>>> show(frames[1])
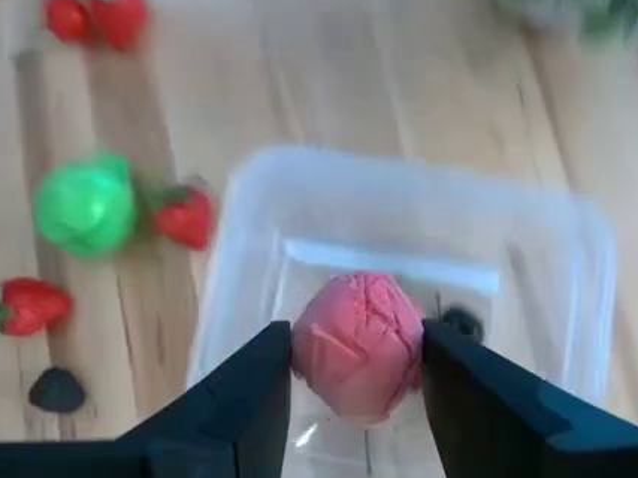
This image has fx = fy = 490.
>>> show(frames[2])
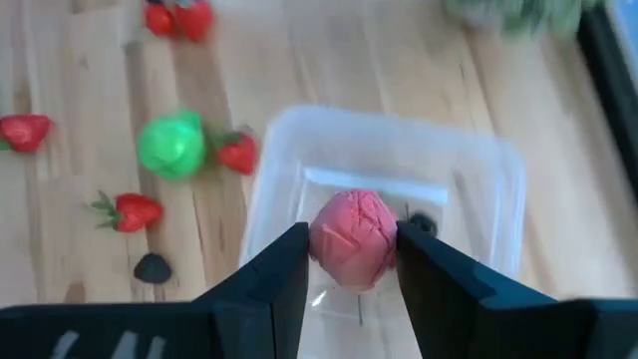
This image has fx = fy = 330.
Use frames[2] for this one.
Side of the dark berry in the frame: left.
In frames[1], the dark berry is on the left.
